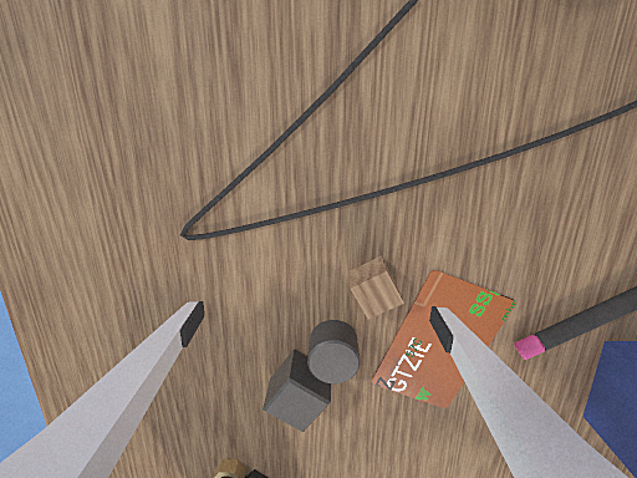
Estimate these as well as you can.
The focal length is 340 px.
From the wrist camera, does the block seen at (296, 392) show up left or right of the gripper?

left

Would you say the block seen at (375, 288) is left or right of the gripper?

right

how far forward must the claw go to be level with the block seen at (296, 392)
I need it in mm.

43 mm

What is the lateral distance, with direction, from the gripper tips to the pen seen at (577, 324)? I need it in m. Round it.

right by 0.14 m

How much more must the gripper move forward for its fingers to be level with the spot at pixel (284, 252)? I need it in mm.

73 mm

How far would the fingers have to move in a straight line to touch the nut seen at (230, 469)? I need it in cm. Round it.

19 cm

